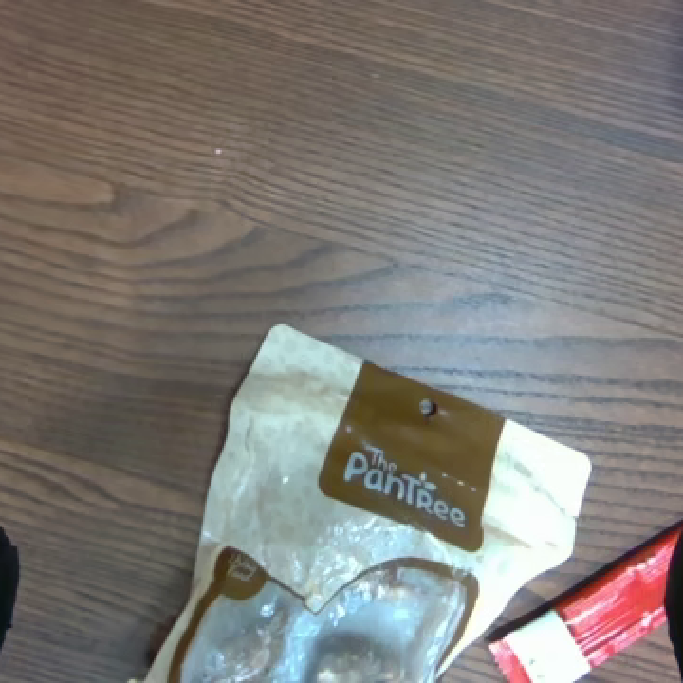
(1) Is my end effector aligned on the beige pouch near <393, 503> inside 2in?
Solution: no
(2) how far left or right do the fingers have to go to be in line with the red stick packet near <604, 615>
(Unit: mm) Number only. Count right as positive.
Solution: 118
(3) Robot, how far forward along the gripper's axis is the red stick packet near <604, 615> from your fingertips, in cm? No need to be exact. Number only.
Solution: 12
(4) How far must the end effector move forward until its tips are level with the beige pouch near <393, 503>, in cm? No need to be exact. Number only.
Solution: 12
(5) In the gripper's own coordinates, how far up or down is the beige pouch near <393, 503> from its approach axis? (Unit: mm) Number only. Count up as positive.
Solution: -93
